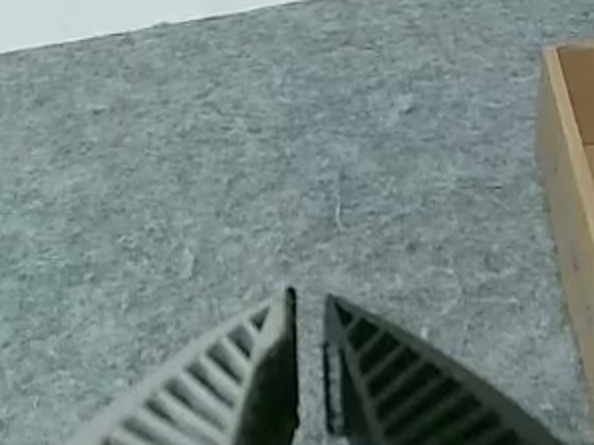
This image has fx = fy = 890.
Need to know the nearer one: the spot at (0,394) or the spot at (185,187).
spot at (0,394)
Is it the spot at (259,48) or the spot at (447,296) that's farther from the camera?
spot at (259,48)
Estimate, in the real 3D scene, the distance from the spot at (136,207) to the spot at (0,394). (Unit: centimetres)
10.6
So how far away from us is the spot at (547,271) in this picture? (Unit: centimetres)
36.1
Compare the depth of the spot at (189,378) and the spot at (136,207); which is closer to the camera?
spot at (189,378)
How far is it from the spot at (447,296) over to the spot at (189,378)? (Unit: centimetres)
26.4
